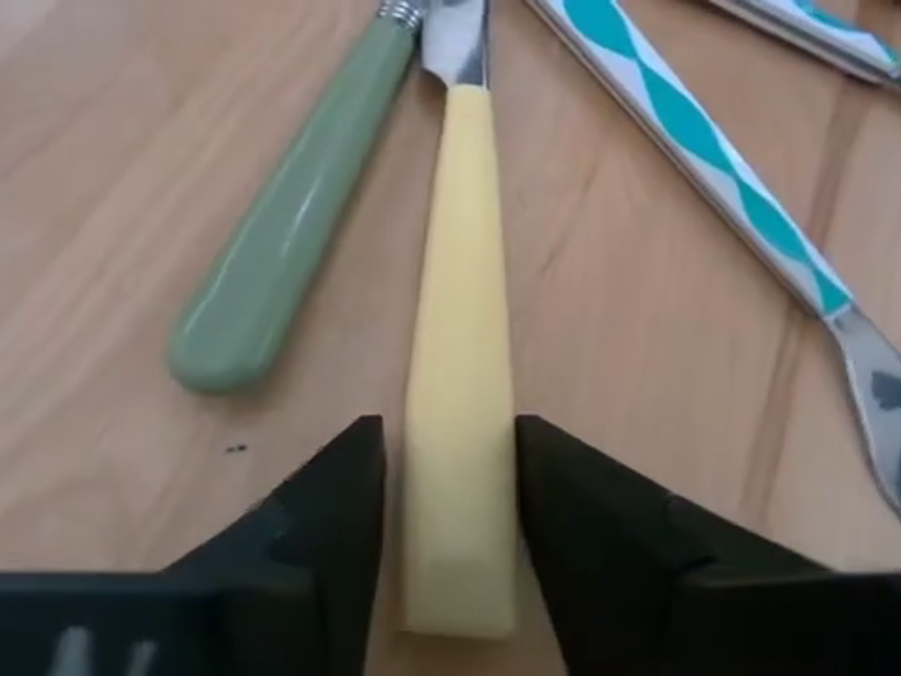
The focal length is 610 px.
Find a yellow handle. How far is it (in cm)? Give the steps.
Pixel: (460, 460)
Endpoints: (412, 362), (509, 362)
Apparent span = 509 − 412 = 97 px
True span ≈ 1.7 cm
Depth = focal length × true span / apparent span = 610 × 1.7 / 97 = 10.7 cm
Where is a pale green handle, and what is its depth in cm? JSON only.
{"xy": [235, 322], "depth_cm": 10.9}
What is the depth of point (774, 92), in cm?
15.4
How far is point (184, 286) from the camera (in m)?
0.124
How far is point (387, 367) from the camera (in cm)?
11.6
